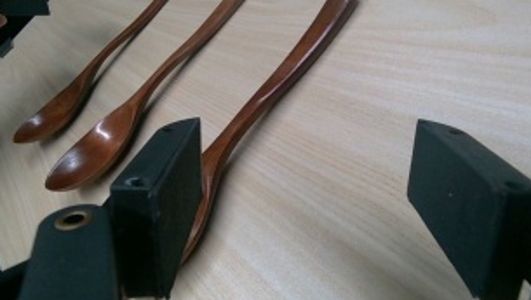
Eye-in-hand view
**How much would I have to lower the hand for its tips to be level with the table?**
1.6 inches

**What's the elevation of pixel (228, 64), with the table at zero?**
0.0 inches

